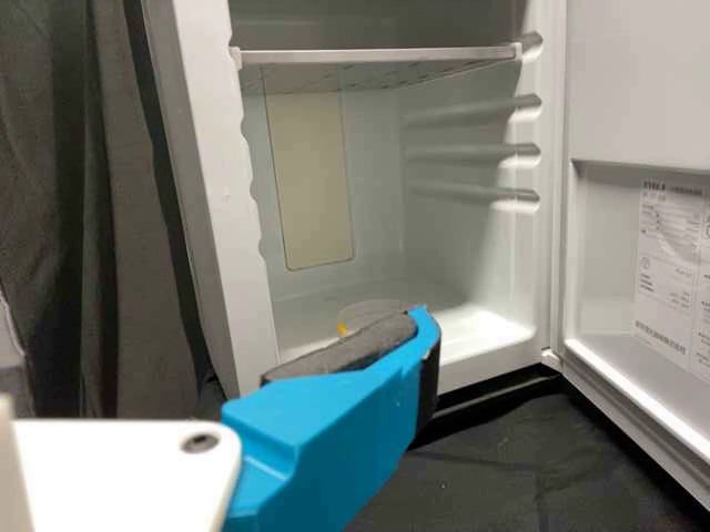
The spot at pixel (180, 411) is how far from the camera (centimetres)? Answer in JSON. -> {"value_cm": 81.2}
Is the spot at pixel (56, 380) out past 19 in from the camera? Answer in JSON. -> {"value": true}
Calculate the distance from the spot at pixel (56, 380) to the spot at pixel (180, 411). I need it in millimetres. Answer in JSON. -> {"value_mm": 191}
